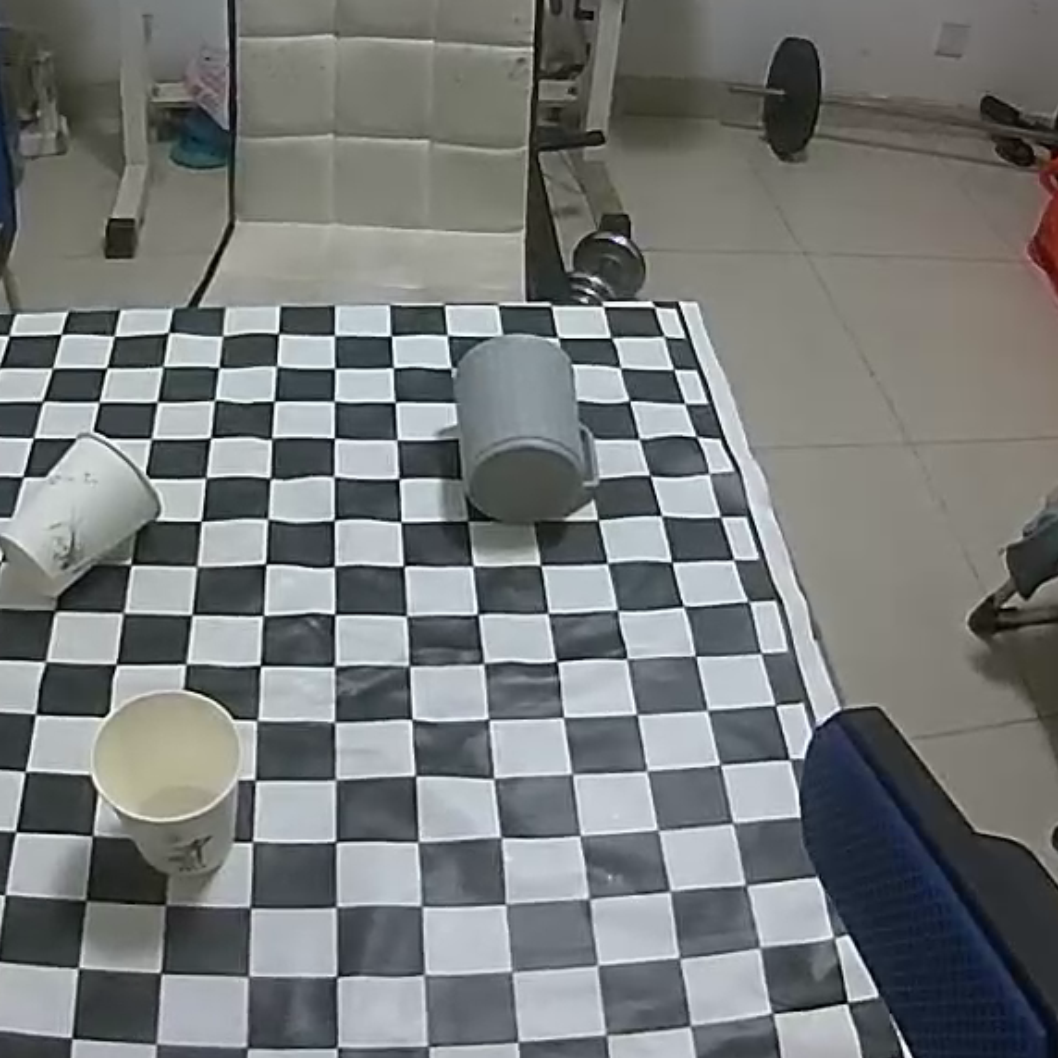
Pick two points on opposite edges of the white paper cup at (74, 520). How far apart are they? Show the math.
Actual span ≈ 10.7 cm
Edges: (10, 580), (134, 466)
Apparent span = √((134 − 10)² + (580 − 466)²) = 168 px
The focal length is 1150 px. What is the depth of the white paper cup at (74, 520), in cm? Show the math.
Distance = focal length × actual span ÷ apparent span = 1150 × 10.7 ÷ 168 = 73.2 cm
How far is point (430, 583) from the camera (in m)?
0.720
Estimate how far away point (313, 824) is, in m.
0.590
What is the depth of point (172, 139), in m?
2.561
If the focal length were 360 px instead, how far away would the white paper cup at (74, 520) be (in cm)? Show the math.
Distance = focal length × actual span ÷ apparent span = 360 × 10.7 ÷ 168 = 22.9 cm
